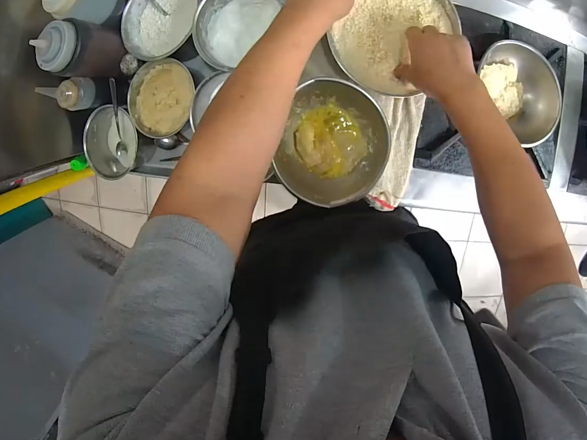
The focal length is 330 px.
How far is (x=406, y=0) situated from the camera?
1.280 feet

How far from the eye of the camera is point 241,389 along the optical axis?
17.0 cm

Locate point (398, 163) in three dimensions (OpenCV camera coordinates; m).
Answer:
(0.170, -0.092, 0.505)

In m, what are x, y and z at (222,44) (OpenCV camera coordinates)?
(-0.112, -0.254, 0.421)

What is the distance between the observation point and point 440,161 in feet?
1.633

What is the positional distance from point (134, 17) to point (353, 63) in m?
0.356

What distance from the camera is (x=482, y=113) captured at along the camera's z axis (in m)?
0.296

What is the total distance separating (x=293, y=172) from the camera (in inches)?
18.40

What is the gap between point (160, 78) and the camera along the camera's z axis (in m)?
0.448

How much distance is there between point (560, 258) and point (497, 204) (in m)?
0.094

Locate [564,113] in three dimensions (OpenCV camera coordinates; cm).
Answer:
(52.0, -19.8, 44.1)

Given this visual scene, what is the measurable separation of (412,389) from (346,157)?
14.44 inches

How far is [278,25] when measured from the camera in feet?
0.951

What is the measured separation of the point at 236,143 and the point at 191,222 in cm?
7.6

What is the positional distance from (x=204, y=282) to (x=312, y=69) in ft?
1.204

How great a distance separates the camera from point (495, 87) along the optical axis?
0.426m

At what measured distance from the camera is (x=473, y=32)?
1.371 ft
